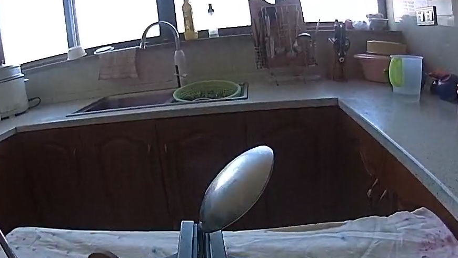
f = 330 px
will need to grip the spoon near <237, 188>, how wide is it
18 mm

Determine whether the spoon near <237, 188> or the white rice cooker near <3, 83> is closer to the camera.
the spoon

